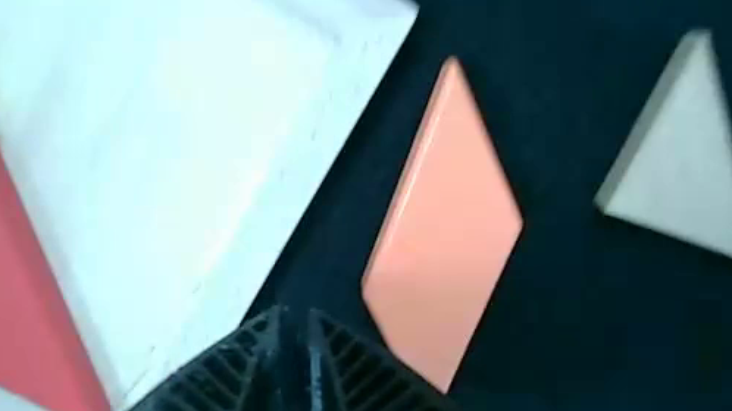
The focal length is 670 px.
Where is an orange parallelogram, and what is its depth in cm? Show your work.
Location: (444, 231)
Edges: (391, 203), (512, 249)
Size in the image = √((512 − 391)² + (249 − 203)²) = 129 px
True size ≈ 2.8 cm
Distance from the camera = focal length × true size ÷ size in the image = 670 × 2.8 ÷ 129 = 14.5 cm
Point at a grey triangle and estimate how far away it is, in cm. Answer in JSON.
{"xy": [690, 165], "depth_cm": 13.3}
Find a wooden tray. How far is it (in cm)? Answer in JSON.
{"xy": [360, 11], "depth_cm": 12.8}
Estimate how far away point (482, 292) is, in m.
0.148
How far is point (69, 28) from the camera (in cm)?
13.0
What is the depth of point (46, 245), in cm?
14.6
